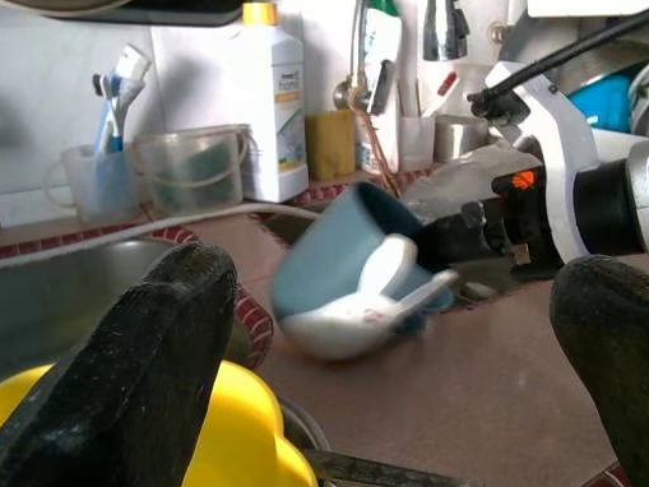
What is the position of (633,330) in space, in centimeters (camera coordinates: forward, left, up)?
(7.4, -4.6, -1.3)

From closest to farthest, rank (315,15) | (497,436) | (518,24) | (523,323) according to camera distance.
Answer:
(497,436) → (523,323) → (315,15) → (518,24)

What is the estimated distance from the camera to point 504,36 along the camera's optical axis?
2.741ft

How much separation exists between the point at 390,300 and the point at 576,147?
0.418 ft

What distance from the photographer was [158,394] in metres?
0.068

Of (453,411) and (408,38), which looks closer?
(453,411)

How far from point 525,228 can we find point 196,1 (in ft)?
1.573

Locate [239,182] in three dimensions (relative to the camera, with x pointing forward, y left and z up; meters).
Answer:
(0.596, 0.097, 0.070)

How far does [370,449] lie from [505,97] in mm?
194

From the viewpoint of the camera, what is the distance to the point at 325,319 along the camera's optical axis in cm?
29.3

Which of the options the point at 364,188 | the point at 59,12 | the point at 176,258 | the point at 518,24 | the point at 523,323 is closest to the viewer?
the point at 176,258

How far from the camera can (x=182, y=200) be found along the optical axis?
56.4 cm

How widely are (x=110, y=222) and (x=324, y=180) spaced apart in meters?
0.284

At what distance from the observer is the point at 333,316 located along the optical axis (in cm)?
29.1

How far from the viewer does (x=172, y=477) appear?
7.6 cm

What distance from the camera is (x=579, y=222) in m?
0.245

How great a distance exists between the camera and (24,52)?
553 mm

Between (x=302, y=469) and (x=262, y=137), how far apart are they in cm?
48.0

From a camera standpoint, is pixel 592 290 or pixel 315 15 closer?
pixel 592 290

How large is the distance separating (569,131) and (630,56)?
0.589m

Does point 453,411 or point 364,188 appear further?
point 364,188

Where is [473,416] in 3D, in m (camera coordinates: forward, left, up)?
(0.281, -0.083, -0.096)

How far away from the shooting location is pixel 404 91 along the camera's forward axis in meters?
0.721
